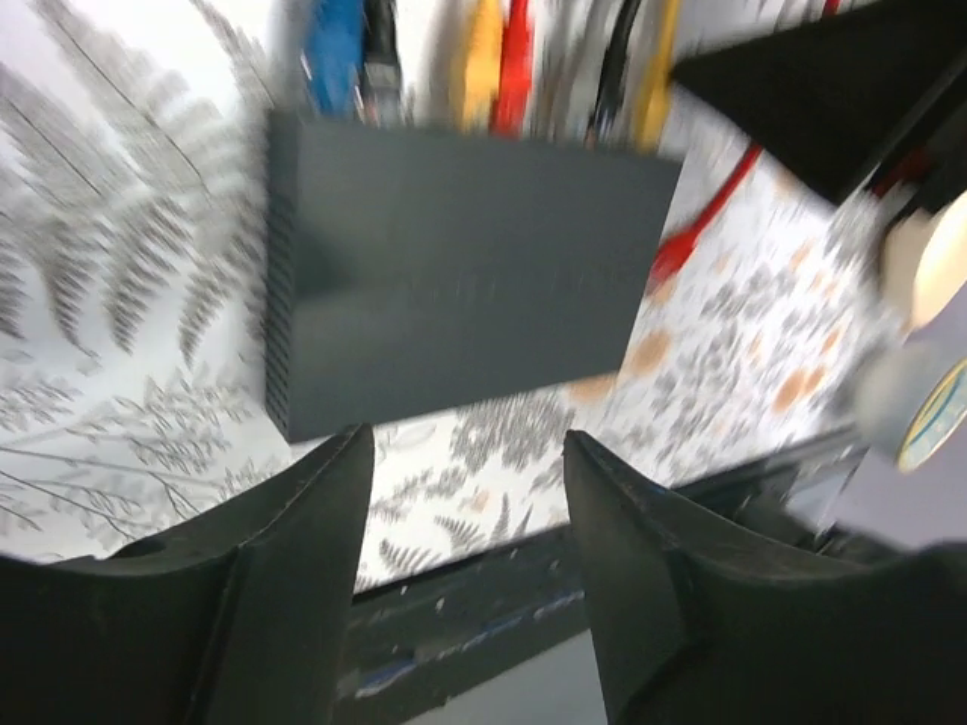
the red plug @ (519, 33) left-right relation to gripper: right
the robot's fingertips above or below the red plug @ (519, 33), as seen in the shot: below
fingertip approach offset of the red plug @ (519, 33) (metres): 0.11
